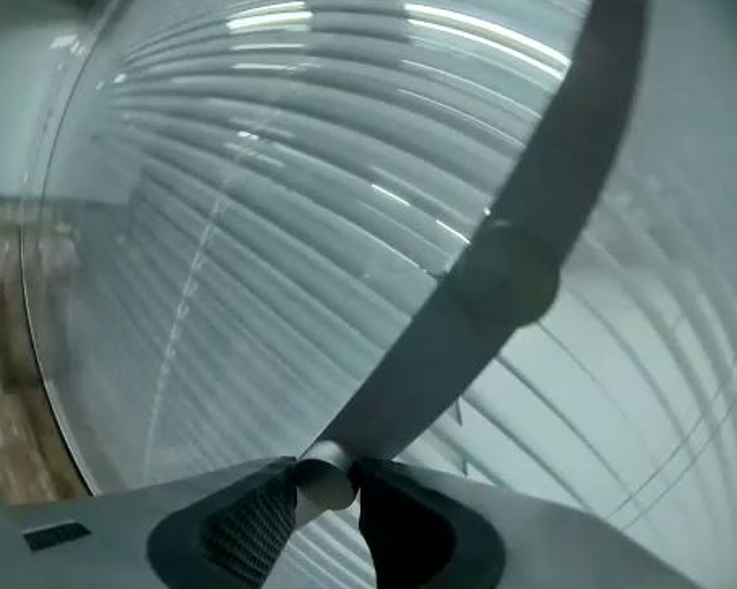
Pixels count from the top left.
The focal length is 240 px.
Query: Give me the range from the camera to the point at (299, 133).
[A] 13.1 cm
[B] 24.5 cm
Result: [A] 13.1 cm
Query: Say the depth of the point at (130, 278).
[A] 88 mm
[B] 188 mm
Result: [B] 188 mm
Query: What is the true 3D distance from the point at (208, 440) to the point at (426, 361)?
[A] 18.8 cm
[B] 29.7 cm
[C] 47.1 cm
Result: [A] 18.8 cm
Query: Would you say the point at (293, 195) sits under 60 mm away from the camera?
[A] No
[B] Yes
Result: [A] No
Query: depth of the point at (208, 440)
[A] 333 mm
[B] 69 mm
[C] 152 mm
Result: [C] 152 mm
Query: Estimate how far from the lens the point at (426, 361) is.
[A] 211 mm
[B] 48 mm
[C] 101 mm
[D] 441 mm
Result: [C] 101 mm
